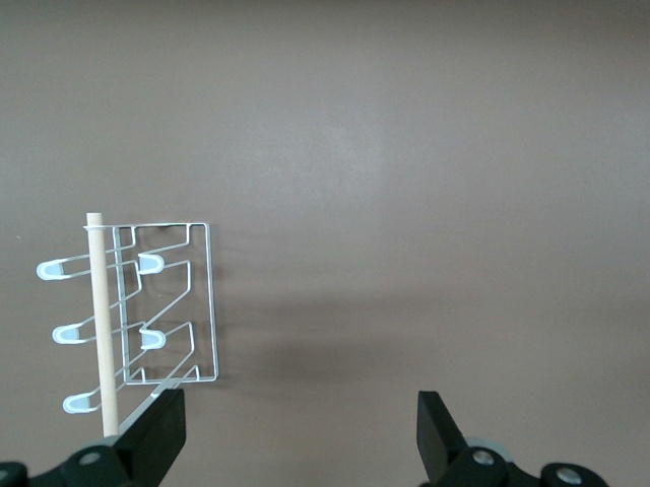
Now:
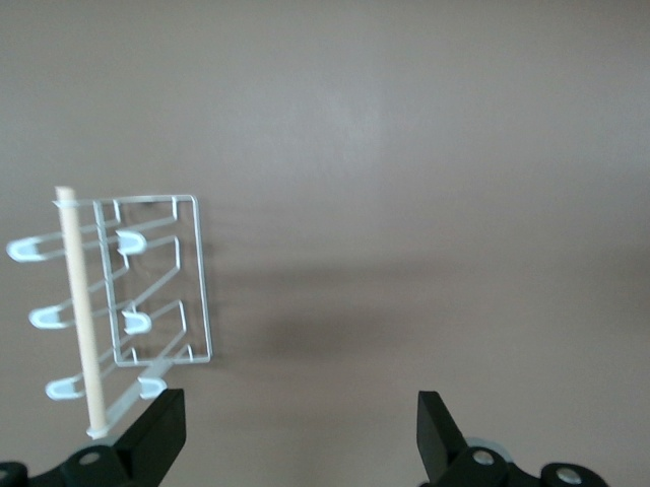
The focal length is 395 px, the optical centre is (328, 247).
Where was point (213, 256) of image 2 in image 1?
[222, 279]
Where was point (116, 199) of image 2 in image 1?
[133, 224]
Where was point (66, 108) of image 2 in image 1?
[91, 140]
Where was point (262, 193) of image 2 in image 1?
[270, 220]
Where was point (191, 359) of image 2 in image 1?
[198, 379]
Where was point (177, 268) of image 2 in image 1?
[188, 290]
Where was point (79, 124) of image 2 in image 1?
[103, 155]
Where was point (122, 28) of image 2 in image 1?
[147, 70]
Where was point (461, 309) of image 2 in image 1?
[459, 333]
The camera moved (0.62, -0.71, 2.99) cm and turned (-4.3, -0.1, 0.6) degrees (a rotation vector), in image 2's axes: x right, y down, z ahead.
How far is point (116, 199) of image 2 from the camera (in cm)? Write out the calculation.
In image 1: (133, 224)
Lens distortion: small
With the camera's turn undone = (133, 224) rotated by (4.3, 0.1, -0.6) degrees = (132, 196)
Parallax in x = 132 − 116 = 16 px
Pixels from centre = 132 − 328 = -196 px
Depth = (focal length × move right − pixels from centre × move ahead) / parallax = (395 × 0.62 − (-196) × 2.99) / 16 = (244.9 − (-586.04)) / 16 = 830.94 / 16 = 51.9 cm
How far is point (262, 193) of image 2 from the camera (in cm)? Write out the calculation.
In image 1: (270, 220)
Lens distortion: small
With the camera's turn undone = (270, 220) rotated by (4.3, 0.1, -0.6) degrees = (270, 191)
Parallax in x = 270 − 262 = 8 px, too small to triangulate
Estimated depth ≈ 51.5 cm
